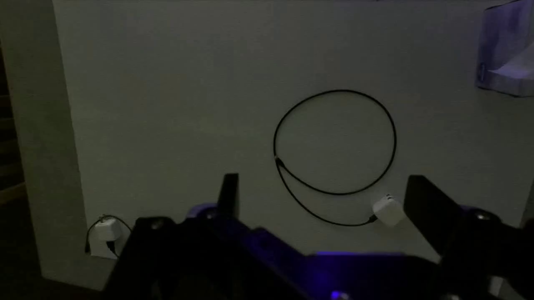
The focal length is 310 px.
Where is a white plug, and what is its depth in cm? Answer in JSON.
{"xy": [388, 211], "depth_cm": 55.7}
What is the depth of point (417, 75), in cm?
51.6
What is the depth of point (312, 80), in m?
0.55
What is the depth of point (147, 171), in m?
0.67
